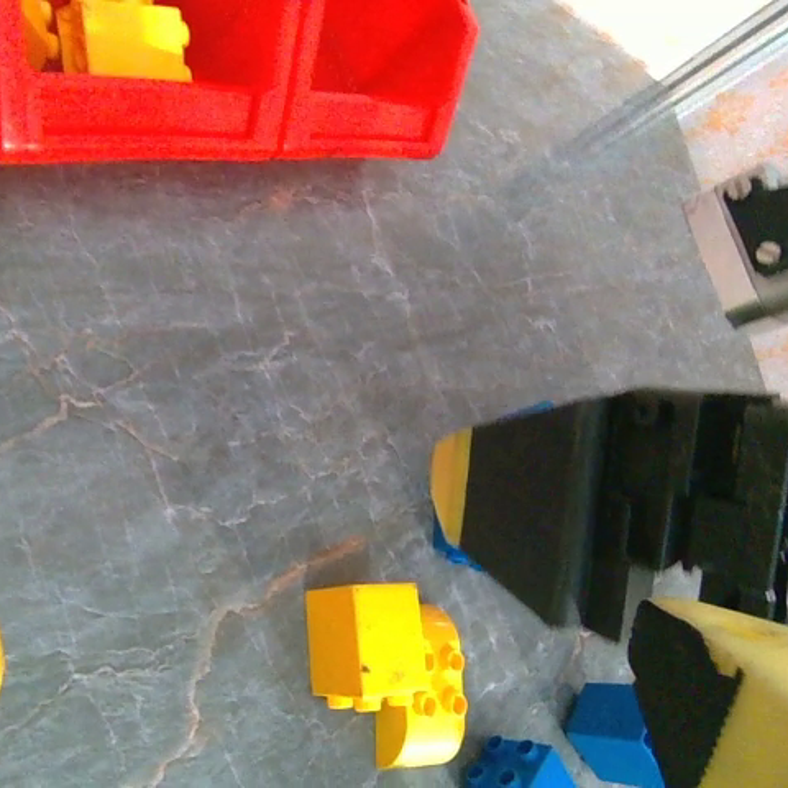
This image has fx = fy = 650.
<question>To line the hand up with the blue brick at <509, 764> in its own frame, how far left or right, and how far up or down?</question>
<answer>8.4 cm right; 18.3 cm down.</answer>
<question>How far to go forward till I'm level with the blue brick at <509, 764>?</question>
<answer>Around 10.5 cm.</answer>
